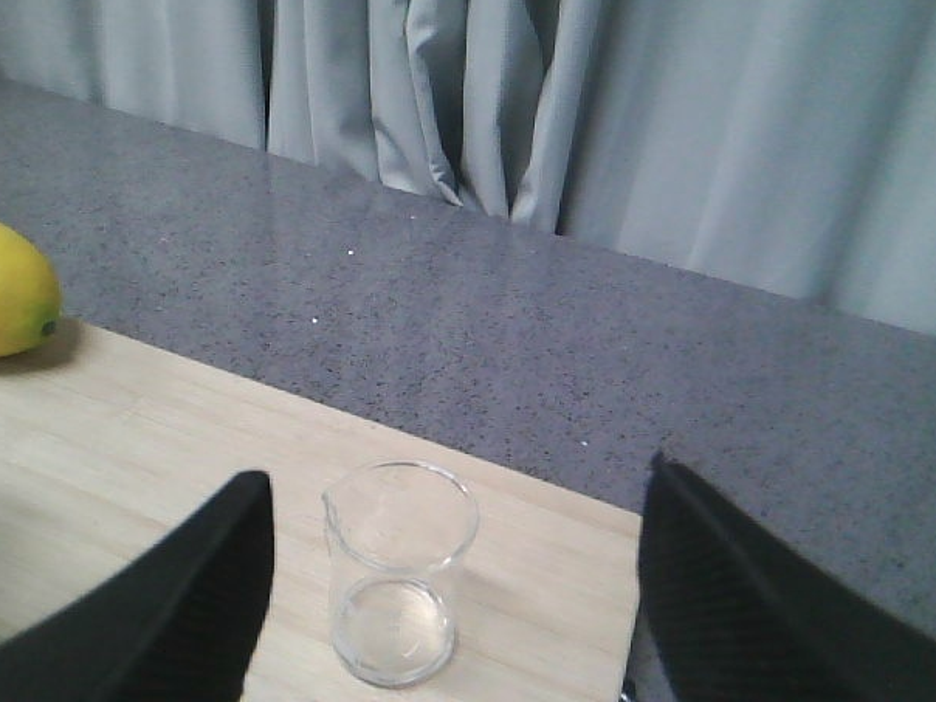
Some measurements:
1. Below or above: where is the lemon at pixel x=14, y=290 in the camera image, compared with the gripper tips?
above
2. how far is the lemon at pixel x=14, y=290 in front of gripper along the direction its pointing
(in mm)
240
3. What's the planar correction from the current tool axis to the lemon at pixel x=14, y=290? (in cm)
20.7 left; 4.3 down
